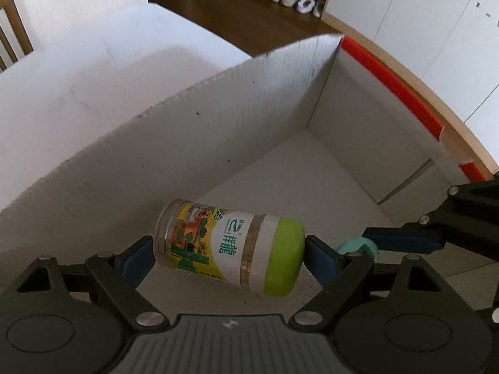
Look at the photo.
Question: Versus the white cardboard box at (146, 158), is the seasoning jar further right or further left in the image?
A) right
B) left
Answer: A

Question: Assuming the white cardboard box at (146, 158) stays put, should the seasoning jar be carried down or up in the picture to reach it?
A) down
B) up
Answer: B

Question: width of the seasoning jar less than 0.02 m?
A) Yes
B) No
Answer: B

